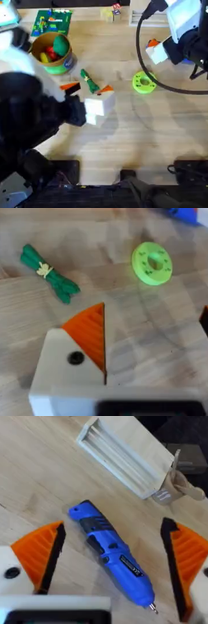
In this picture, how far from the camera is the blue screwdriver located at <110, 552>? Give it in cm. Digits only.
34.0
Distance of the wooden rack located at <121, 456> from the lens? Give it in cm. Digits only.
42.7
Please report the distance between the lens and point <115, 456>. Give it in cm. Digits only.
43.0
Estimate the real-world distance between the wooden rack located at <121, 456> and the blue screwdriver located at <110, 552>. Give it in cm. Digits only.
20.3
